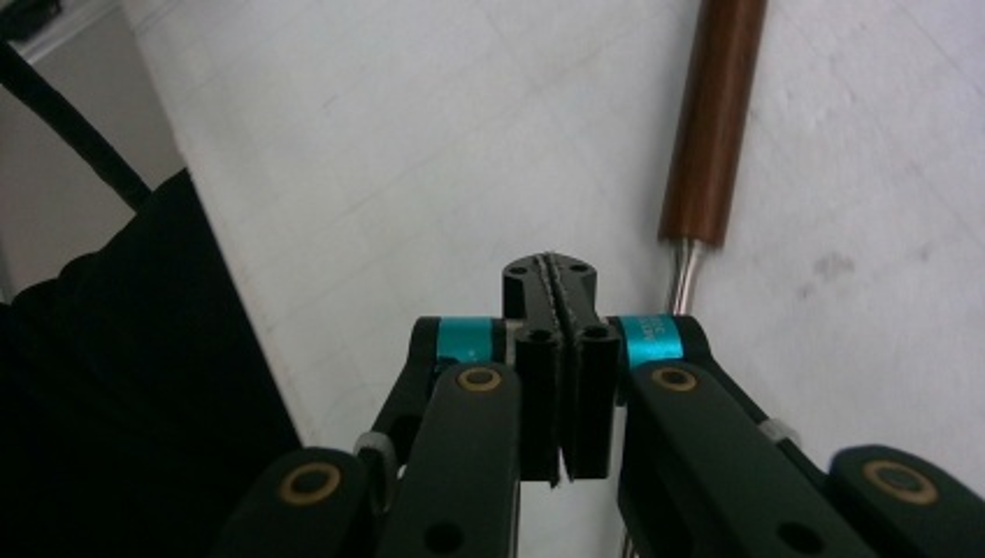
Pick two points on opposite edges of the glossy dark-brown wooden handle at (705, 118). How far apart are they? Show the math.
Real size ≈ 1.6 cm
Opposite edges: (681, 114), (741, 124)
Size in the image = √((741 − 681)² + (124 − 114)²) = 61 px
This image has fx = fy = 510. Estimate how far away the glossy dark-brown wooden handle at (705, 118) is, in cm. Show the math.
Distance = focal length × real size / size in the image = 510 × 1.6 / 61 = 13.4 cm
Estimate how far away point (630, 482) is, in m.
0.073
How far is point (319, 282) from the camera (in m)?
0.172
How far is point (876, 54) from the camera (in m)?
0.139
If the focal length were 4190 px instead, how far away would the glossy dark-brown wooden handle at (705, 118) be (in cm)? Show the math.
Distance = focal length × real size / size in the image = 4190 × 1.6 / 61 = 109.9 cm
